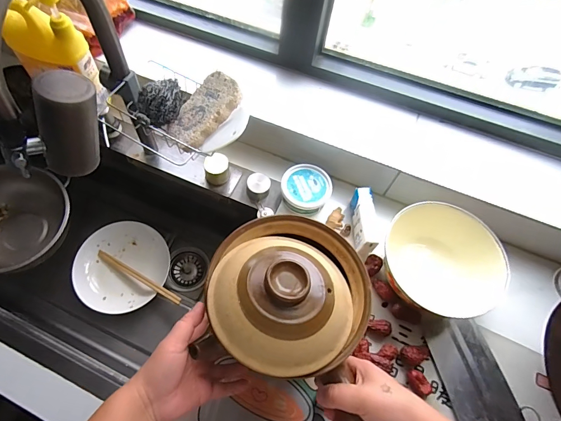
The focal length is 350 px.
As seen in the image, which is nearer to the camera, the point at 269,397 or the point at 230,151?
the point at 269,397

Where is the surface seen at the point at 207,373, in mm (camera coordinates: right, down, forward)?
(-91, 200, 416)

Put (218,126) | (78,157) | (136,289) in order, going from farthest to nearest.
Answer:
(136,289)
(218,126)
(78,157)

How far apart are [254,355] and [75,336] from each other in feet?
1.735

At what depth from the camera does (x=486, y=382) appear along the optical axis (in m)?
0.531

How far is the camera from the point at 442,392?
1.713 feet

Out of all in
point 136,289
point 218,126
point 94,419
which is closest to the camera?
point 94,419

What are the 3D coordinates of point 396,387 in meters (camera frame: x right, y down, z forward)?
(0.118, 0.185, 0.370)

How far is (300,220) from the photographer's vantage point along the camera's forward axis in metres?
0.452

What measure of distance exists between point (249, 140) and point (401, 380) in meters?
0.504

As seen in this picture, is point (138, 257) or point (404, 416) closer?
point (404, 416)

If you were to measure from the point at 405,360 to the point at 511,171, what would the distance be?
1.221ft

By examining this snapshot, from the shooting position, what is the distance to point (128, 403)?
1.123 ft

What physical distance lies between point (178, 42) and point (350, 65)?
35.4 centimetres

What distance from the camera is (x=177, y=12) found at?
0.685m

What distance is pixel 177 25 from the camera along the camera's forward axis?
28.17 inches

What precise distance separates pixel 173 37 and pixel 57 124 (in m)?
0.444

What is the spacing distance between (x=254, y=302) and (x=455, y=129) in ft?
1.669

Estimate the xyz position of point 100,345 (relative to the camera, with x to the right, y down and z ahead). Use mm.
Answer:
(-382, 283, 694)

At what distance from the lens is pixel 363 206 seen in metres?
0.602

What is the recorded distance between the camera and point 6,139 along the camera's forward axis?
0.348 metres

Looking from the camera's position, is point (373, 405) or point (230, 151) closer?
point (373, 405)

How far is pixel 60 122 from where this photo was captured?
35.9cm
